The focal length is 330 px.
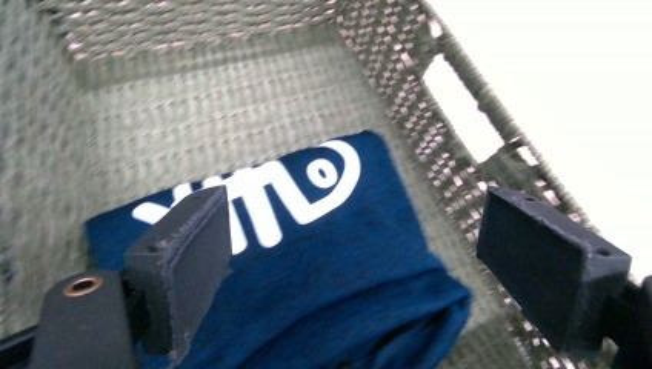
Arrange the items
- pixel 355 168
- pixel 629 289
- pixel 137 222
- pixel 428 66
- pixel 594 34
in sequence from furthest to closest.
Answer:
1. pixel 594 34
2. pixel 355 168
3. pixel 428 66
4. pixel 137 222
5. pixel 629 289

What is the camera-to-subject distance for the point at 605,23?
453 mm

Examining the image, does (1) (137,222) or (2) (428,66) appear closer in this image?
(1) (137,222)

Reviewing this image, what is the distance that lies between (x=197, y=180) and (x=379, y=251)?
0.154 m

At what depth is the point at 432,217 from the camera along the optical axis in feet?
0.924

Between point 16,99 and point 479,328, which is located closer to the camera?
point 16,99

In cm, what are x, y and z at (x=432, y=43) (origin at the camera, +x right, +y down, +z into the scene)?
(7.7, -10.0, 23.6)

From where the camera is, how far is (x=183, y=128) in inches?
11.25

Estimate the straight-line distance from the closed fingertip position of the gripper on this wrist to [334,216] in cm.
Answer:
14.7

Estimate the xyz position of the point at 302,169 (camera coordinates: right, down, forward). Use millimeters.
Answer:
(-18, -11, 267)

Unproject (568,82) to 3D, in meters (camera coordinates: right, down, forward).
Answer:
(0.289, -0.120, 0.391)

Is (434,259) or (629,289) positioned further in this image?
(434,259)

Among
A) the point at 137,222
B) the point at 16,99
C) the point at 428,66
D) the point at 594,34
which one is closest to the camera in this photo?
the point at 16,99

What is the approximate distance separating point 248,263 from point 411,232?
0.128 meters

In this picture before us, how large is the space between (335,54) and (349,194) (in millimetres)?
164

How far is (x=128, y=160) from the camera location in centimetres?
26.6

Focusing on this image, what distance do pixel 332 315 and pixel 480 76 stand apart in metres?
0.180

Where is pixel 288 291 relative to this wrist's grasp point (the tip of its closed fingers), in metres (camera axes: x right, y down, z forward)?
(-0.036, 0.067, 0.116)

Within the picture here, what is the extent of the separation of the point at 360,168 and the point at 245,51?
0.170 metres

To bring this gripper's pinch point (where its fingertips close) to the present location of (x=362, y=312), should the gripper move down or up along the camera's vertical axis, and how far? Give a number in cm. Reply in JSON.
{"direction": "down", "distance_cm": 7.9}

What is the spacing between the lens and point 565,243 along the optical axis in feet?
0.222

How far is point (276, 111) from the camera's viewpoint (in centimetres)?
30.7

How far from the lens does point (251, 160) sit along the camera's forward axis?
0.283 meters

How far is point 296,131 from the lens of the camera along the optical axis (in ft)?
0.989

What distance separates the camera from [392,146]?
1.009 feet

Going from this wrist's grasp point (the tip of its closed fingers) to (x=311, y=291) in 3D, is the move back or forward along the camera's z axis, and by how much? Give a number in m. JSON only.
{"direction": "forward", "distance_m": 0.117}

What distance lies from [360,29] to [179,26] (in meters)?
0.169
